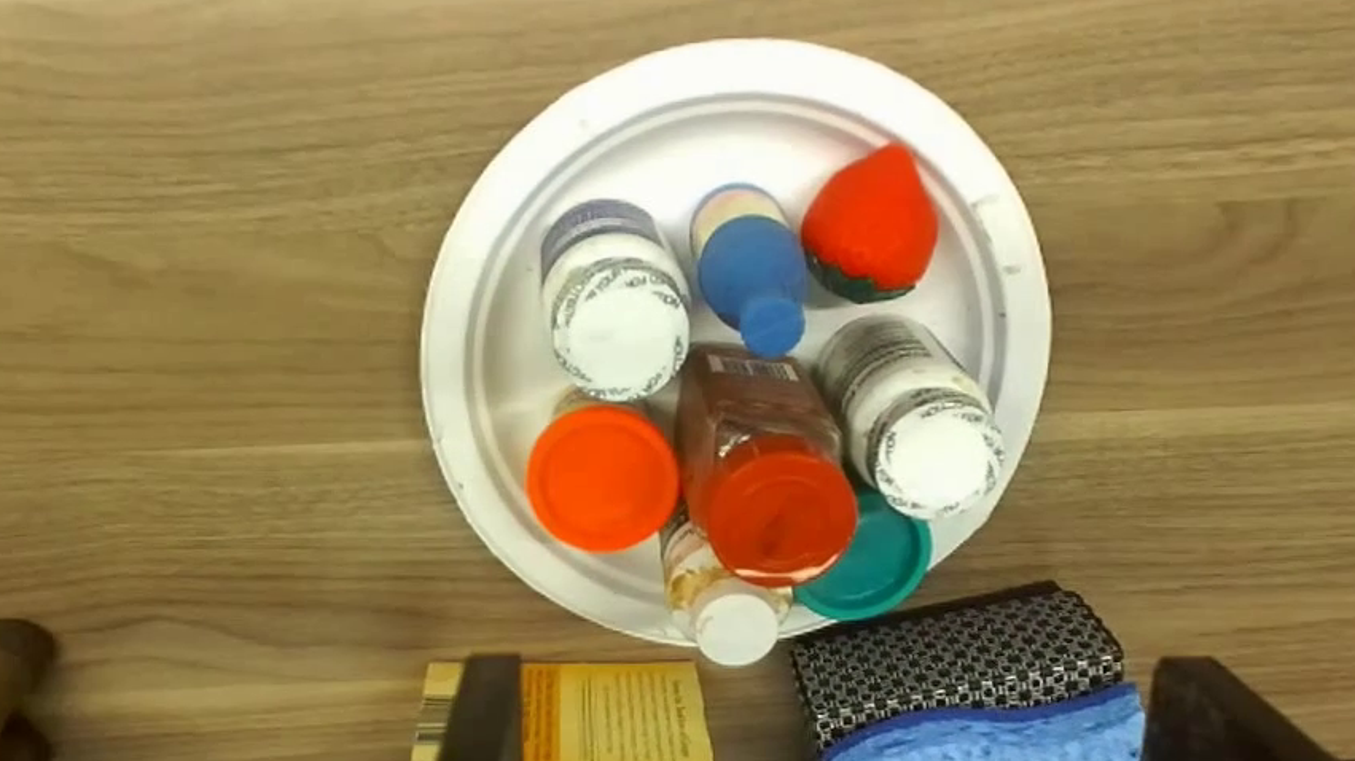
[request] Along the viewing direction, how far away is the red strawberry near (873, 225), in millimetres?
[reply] 351 millimetres
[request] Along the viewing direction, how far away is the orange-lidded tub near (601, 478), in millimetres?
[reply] 388 millimetres
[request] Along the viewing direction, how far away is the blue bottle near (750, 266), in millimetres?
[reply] 348 millimetres
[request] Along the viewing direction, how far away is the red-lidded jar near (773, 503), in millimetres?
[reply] 343 millimetres
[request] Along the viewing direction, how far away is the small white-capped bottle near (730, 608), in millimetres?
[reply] 371 millimetres
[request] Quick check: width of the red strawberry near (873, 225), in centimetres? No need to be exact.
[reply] 4 centimetres
